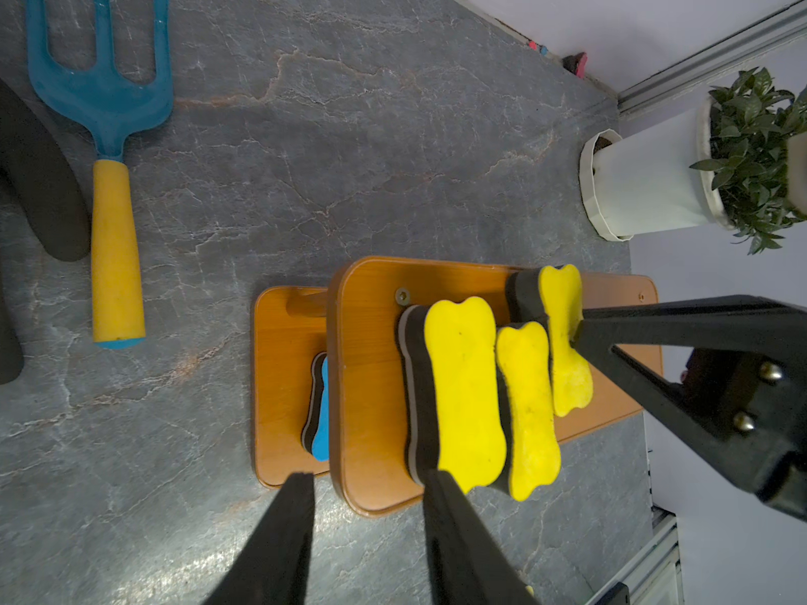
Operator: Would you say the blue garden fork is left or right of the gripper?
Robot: From what I can see, left.
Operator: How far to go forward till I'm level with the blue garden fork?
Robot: About 17.0 centimeters along the axis.
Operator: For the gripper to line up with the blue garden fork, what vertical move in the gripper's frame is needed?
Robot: 9.0 centimeters up in the wrist view.
